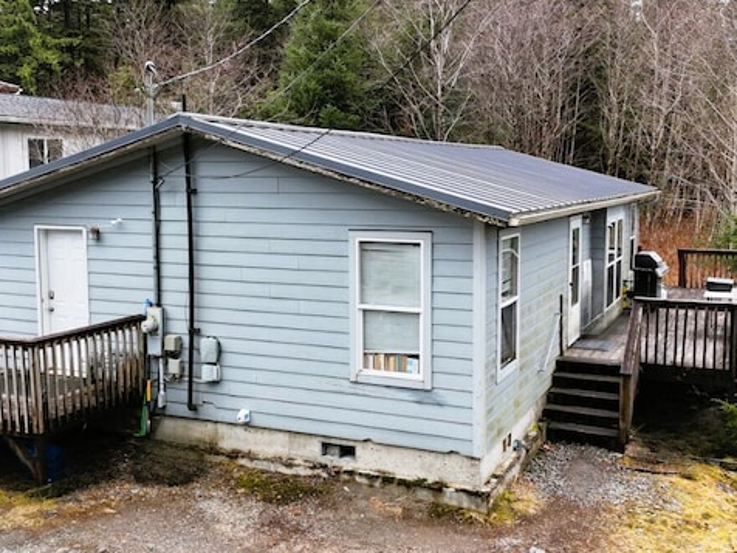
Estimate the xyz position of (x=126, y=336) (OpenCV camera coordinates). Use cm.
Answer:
(-262, 65, 796)

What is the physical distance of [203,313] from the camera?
7.99 m

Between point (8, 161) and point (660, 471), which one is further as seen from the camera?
point (8, 161)

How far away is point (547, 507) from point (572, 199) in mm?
3883

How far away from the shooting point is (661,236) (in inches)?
894

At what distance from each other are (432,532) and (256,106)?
18.0 meters

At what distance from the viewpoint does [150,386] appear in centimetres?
824

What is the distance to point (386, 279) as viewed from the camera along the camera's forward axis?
7.21 meters

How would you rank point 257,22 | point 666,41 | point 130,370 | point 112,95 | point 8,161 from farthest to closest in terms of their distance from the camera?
point 257,22 → point 666,41 → point 112,95 → point 8,161 → point 130,370

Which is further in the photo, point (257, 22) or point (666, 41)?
point (257, 22)

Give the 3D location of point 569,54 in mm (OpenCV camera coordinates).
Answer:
(6366, -7053, 24101)

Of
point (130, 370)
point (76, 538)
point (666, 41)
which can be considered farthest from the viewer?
point (666, 41)

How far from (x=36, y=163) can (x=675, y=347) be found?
14.8 m

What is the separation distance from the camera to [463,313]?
6.89 m

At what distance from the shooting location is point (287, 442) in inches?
304

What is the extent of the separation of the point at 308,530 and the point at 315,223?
9.41 ft

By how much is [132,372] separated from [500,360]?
12.9ft

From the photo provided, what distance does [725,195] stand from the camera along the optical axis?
20976 millimetres

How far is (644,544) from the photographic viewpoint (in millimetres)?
6551

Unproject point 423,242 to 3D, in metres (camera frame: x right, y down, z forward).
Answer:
(0.51, -0.32, 6.96)

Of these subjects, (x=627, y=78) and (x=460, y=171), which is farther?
(x=627, y=78)

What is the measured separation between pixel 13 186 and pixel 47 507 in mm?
3589

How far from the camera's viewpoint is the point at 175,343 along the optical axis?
26.1ft
